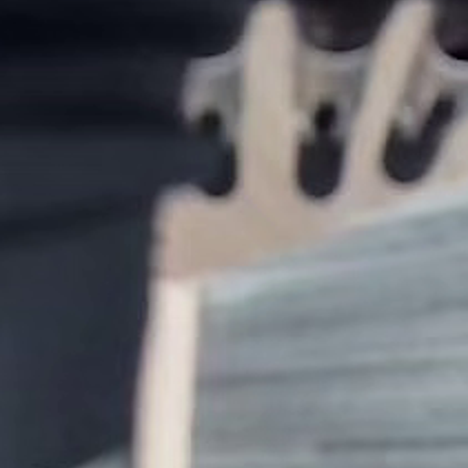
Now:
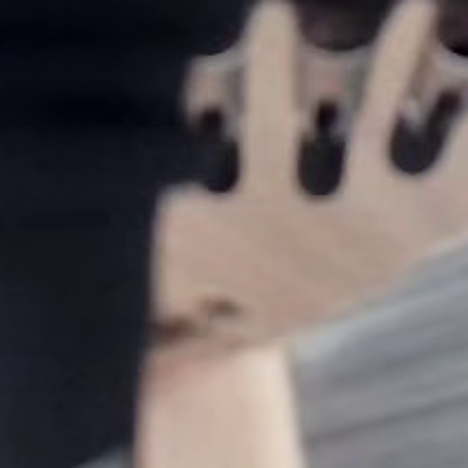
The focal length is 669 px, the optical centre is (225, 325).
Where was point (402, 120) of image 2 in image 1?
on the gripper
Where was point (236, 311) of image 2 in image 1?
hidden
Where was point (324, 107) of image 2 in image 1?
on the gripper
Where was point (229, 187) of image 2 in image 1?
on the gripper
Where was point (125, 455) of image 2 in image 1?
on the gripper
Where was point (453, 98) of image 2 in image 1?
on the gripper
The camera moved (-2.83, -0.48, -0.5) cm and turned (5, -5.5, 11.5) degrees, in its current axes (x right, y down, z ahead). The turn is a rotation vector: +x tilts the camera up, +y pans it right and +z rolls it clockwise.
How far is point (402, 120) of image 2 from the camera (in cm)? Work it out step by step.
In image 1: it moves with the camera, so can't triangulate
Depth by eye ≈ 17.0 cm
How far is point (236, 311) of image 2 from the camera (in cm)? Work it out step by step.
In image 1: hidden, so can't triangulate
Depth by eye ≈ 64.9 cm
